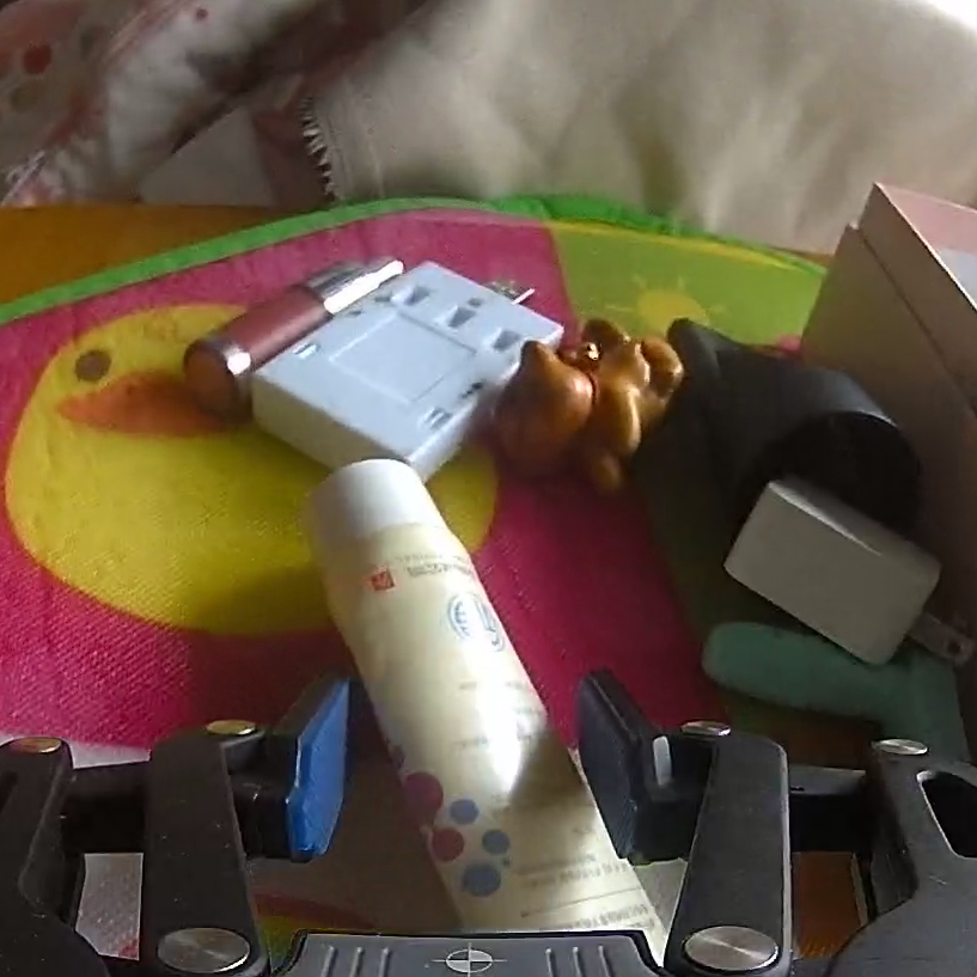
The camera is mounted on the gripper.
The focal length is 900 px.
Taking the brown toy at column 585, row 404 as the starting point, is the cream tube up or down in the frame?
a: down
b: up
a
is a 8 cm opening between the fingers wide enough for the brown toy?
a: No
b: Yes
b
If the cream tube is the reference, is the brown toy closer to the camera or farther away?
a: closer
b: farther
b
